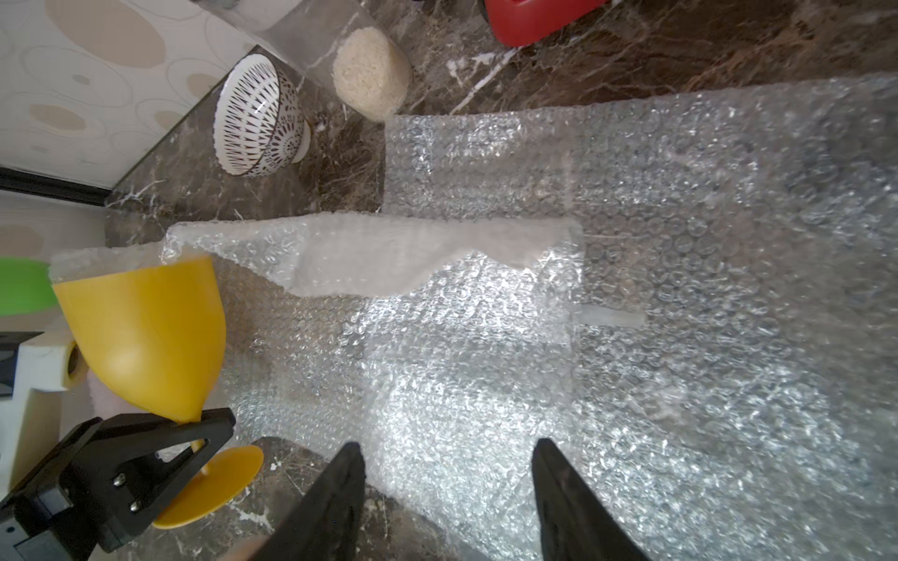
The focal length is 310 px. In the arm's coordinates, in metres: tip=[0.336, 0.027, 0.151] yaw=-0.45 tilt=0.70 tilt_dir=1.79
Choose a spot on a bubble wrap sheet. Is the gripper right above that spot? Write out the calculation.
Bubble wrap sheet: at (632, 291)
Going straight down, the gripper lands at: (542, 371)
Gap right in the picture: about 0.056 m
Gap up in the picture: about 0.052 m
Picture right, in the arm's axes = (cos(yaw), sin(yaw)) = (cos(-0.45), sin(-0.45)) = (0.900, -0.435)
Picture up, in the arm's axes = (-sin(yaw), cos(yaw)) = (0.435, 0.900)
Move = gap right * picture right + gap up * picture up = 0.056 * (0.900, -0.435) + 0.052 * (0.435, 0.900) = (0.073, 0.022) m
Goal = tip + move = (0.336, 0.027) + (0.073, 0.022) = (0.409, 0.049) m
Length of the move = sqrt(0.073^2 + 0.022^2) = 0.076 m
Lined up (within 0.02 m)? 0.076 >= 0.02, so no
